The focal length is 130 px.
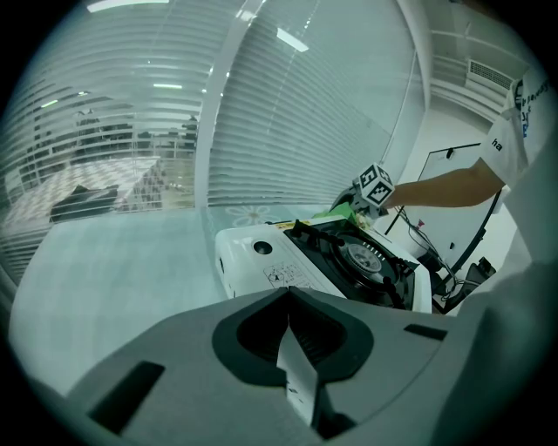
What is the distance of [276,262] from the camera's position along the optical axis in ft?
0.463

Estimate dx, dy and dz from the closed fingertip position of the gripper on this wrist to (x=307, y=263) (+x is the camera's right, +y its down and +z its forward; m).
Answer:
(0.021, -0.004, 0.044)

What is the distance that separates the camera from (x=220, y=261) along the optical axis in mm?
155

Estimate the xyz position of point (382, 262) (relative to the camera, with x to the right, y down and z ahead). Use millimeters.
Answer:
(183, 74, 205)

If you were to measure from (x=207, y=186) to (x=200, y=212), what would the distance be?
0.221 ft

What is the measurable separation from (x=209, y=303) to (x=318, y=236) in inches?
7.20

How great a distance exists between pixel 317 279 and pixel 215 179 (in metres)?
0.355

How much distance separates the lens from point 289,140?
387mm

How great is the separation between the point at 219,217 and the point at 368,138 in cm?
83.1

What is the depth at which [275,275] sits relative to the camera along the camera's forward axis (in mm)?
125

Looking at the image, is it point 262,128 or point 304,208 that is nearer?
point 262,128

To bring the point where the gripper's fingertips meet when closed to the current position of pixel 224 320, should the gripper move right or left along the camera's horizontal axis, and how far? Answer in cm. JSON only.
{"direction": "left", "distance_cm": 3.8}

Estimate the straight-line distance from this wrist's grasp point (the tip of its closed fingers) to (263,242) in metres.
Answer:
0.069

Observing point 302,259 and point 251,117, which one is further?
point 251,117

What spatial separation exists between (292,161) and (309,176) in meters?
0.119

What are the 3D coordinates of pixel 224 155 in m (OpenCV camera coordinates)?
(-0.159, -0.181, 0.315)

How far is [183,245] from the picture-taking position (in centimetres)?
21.0

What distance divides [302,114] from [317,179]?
0.921 ft

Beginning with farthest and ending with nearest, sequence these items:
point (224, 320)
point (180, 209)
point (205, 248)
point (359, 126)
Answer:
point (359, 126) > point (180, 209) > point (205, 248) > point (224, 320)

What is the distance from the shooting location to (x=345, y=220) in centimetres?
31.5

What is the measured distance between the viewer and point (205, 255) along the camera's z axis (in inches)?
8.26

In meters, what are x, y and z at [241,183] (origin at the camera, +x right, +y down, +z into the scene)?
(-0.129, -0.122, 0.389)

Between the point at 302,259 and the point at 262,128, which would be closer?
the point at 302,259

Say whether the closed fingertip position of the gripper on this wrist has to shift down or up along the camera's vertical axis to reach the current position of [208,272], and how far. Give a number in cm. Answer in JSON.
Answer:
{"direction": "down", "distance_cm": 2.6}

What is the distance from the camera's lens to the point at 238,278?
0.116 metres

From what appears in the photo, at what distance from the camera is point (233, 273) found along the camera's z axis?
0.397 ft

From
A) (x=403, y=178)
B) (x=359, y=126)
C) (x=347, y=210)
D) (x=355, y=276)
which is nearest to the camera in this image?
(x=355, y=276)
